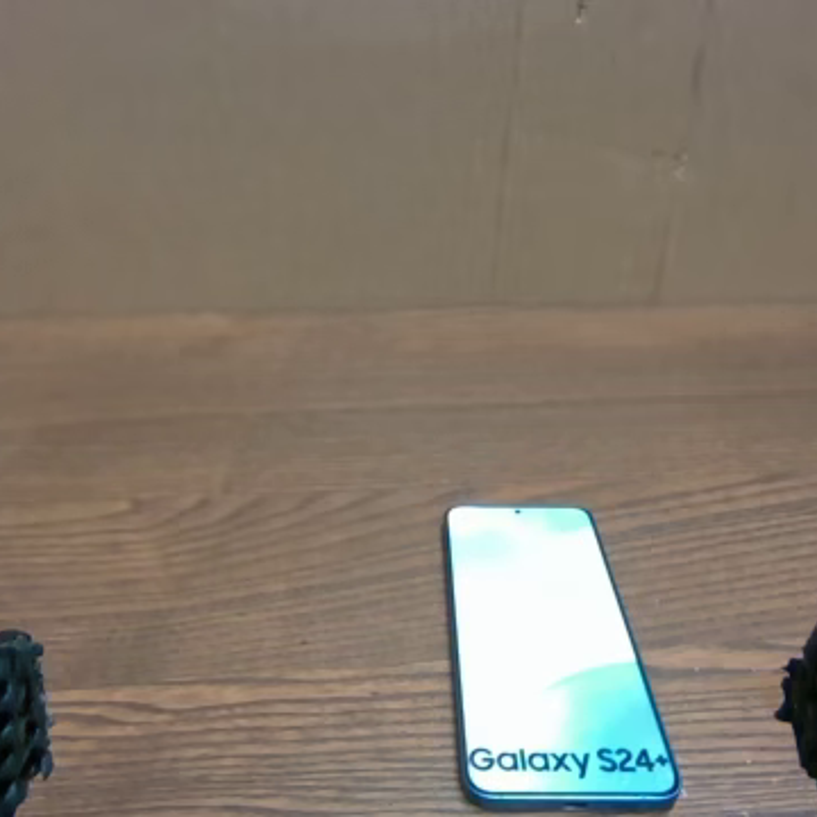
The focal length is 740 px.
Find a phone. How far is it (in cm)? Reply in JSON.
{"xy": [561, 729], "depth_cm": 26.8}
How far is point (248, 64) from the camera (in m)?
0.522
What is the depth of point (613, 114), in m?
0.565
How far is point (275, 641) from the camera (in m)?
0.311
